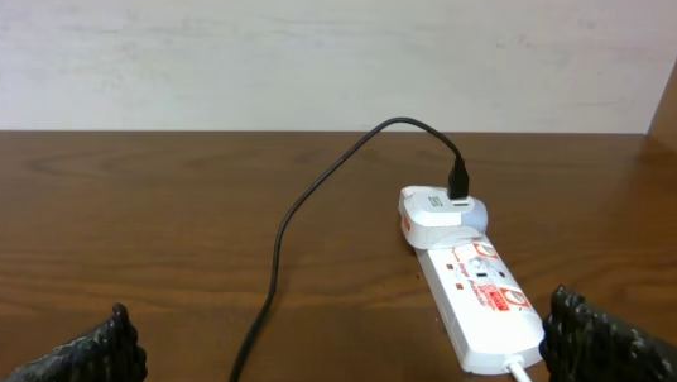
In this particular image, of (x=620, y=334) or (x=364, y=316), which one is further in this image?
(x=364, y=316)

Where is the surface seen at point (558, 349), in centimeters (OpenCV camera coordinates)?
(4.6, 3.3, 8.6)

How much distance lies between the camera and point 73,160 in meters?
0.511

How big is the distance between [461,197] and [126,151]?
1.419 feet

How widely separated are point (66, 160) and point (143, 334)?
333 mm

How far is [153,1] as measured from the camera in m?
0.512

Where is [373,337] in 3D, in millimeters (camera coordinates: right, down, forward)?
(25, 106, 297)

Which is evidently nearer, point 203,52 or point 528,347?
point 528,347

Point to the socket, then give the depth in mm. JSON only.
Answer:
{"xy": [475, 300], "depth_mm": 296}

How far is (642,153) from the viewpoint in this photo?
0.594m

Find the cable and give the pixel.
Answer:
[278, 253]

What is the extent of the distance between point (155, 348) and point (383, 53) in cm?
45.8

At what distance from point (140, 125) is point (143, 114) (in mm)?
19

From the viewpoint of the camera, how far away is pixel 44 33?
519 mm

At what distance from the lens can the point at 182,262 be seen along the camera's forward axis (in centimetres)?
35.7

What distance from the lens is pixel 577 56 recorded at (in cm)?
59.3

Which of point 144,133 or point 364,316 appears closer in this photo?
point 364,316

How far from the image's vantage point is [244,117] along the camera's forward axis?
0.600 metres

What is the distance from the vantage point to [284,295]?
1.080 feet
